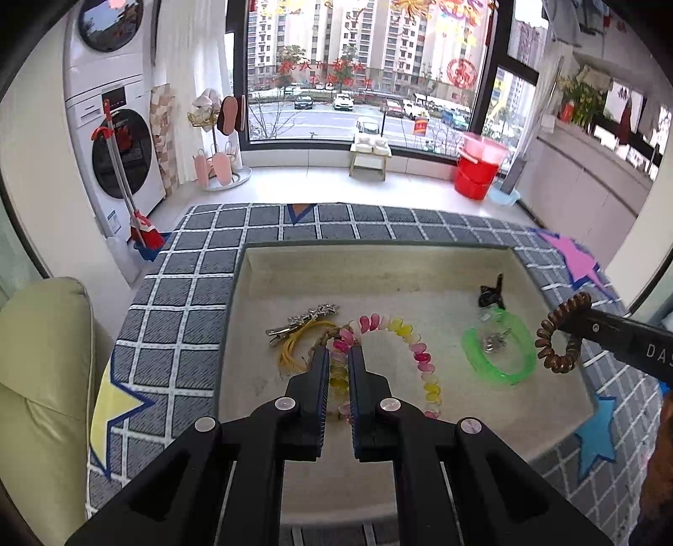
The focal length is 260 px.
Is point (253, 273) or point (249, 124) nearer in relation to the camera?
point (253, 273)

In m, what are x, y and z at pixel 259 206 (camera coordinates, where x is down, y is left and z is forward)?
(-0.104, 0.102, 0.311)

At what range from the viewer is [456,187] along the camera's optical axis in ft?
5.63

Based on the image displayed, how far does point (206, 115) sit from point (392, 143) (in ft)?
4.29

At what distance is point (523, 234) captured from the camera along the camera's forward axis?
0.34 metres

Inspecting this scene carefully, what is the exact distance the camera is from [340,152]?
1686 millimetres

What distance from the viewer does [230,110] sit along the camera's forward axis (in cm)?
111.6

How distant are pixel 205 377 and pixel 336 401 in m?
0.10

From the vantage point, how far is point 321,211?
0.32 m

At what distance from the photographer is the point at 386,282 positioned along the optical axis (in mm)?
239

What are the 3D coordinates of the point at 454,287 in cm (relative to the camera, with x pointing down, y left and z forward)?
(0.0, -11.6, 24.3)

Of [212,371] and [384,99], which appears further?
[384,99]

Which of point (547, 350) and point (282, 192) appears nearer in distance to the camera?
point (547, 350)

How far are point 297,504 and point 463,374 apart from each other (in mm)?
152

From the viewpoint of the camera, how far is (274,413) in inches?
2.80

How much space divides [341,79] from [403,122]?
1.814 feet

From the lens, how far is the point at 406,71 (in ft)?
4.23

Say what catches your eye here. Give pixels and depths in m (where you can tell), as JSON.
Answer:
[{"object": "pastel bead bracelet", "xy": [414, 351]}, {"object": "green bangle", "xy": [501, 353]}, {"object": "silver hair clip", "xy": [303, 320], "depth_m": 0.193}, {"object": "tray", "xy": [560, 403]}, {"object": "yellow cord bracelets", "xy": [295, 349]}]
